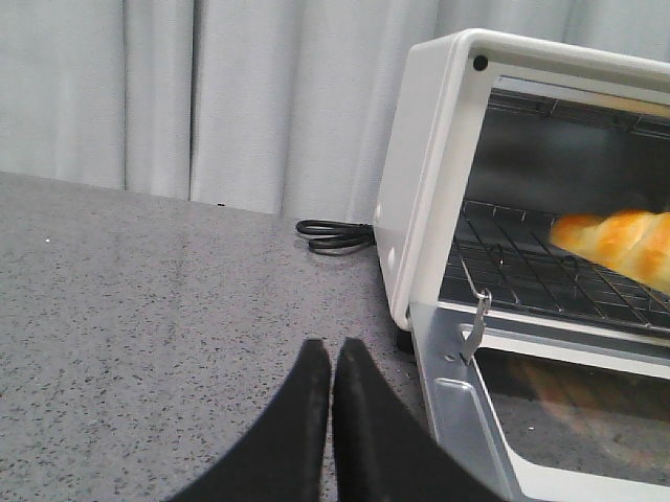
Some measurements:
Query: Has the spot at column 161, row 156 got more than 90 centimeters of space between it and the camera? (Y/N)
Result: N
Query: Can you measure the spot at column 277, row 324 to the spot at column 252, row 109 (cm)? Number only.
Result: 28.8
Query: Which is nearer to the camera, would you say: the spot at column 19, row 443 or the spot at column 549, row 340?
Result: spot at column 19, row 443
